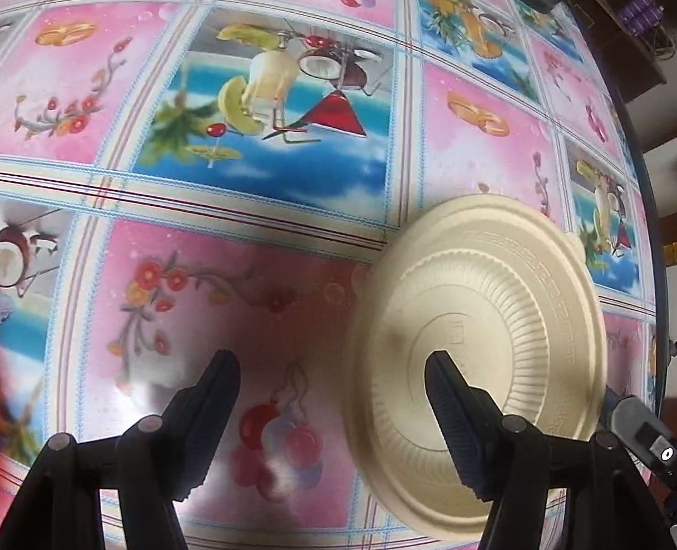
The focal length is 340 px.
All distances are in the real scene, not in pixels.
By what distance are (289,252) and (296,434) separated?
0.079 metres

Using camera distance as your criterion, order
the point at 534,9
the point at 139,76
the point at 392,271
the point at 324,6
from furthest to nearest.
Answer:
the point at 534,9, the point at 324,6, the point at 139,76, the point at 392,271

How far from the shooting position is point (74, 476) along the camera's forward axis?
5.2 centimetres

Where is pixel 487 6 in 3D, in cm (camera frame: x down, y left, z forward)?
(-28.2, -16.0, 25.4)

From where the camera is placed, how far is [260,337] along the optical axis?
0.453 feet

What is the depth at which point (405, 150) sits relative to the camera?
0.581 feet

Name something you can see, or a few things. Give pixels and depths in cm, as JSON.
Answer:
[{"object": "table", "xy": [280, 279], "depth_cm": 14.5}, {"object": "cream ribbed bowl", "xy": [492, 279], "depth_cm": 16.1}]

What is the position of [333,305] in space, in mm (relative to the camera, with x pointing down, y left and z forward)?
(13, 2, 150)

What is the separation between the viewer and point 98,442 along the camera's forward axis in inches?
2.55

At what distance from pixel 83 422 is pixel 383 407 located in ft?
0.442

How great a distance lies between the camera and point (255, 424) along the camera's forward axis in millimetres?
130

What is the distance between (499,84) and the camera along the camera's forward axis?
22.1 cm

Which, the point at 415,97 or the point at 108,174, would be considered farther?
the point at 415,97

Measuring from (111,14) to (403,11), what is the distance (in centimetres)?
21.6

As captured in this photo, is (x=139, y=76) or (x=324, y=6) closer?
(x=139, y=76)

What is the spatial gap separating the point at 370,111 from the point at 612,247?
0.799ft

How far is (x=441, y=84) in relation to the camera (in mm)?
199

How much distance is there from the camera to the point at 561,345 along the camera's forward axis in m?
0.154
